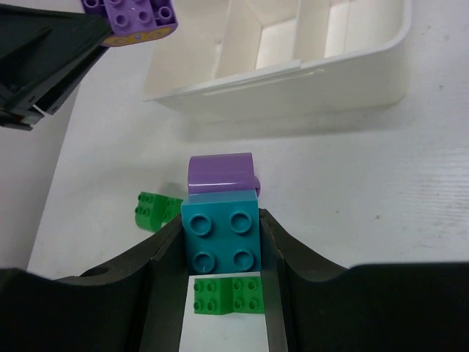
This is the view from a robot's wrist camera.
The physical width of the green brick at (x=212, y=292) comes out to 3.5 cm.
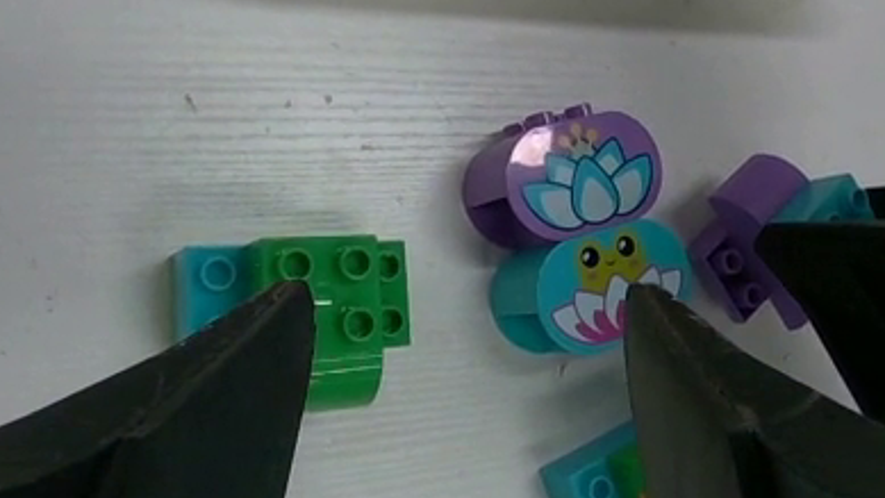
The physical width of the purple lego at (x=567, y=173) comes out to 4.2 cm.
